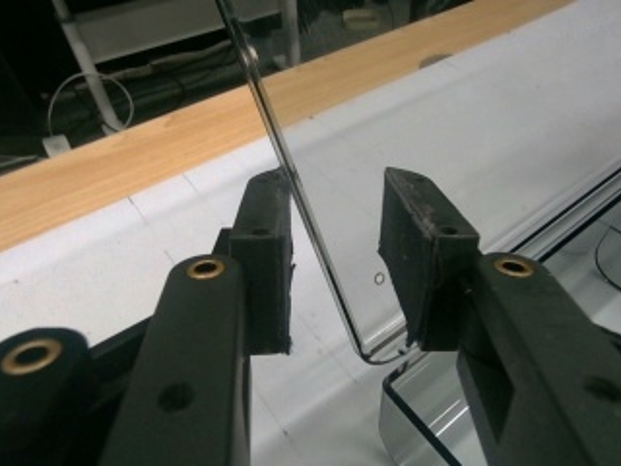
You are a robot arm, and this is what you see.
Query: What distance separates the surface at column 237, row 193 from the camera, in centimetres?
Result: ~22.4 cm
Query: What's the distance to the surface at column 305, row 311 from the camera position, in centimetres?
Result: ~17.3 cm
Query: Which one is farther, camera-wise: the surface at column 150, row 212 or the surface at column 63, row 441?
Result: The surface at column 150, row 212
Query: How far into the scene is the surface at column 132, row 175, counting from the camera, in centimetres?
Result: ~26.9 cm
